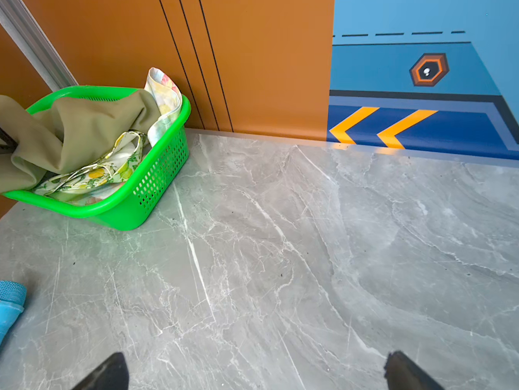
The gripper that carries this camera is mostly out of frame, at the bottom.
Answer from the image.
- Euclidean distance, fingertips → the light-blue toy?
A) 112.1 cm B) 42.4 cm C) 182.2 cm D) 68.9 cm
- B) 42.4 cm
